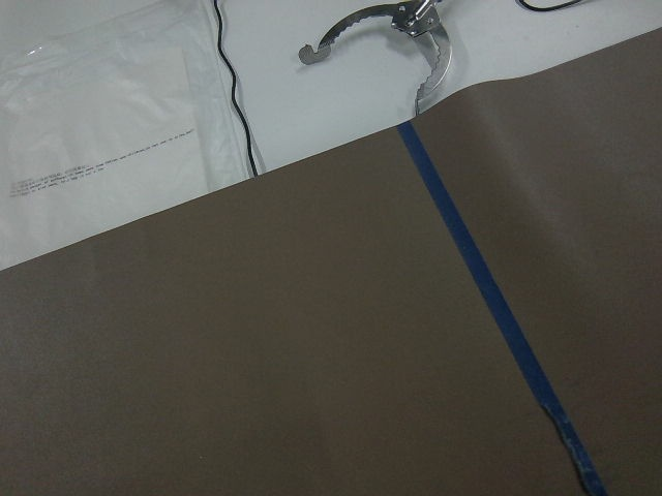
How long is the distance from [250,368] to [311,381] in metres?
0.038

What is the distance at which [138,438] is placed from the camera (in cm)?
27.7

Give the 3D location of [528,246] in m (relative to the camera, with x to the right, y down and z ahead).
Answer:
(0.116, -0.003, 0.285)

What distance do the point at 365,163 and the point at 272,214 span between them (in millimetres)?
72

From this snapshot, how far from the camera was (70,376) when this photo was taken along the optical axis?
0.300 meters

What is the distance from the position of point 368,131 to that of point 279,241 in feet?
0.683

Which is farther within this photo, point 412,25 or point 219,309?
point 412,25

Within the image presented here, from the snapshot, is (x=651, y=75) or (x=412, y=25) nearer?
(x=651, y=75)

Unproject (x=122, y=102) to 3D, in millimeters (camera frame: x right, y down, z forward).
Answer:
(-238, -169, 549)

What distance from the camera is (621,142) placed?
30.4cm

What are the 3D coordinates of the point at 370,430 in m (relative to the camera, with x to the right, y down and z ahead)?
(0.021, 0.096, 0.257)

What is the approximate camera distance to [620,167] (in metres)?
0.297

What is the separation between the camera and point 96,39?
0.600 meters

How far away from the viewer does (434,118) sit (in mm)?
333

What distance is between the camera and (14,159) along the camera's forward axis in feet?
1.759

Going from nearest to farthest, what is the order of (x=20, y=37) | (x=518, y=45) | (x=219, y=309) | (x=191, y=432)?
1. (x=191, y=432)
2. (x=219, y=309)
3. (x=518, y=45)
4. (x=20, y=37)

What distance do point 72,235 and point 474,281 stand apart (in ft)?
1.296

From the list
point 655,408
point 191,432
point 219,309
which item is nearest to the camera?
point 655,408

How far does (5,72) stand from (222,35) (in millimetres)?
285

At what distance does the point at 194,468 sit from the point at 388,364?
0.397 ft

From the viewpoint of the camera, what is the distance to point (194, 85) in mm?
542

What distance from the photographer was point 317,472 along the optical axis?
0.828 ft
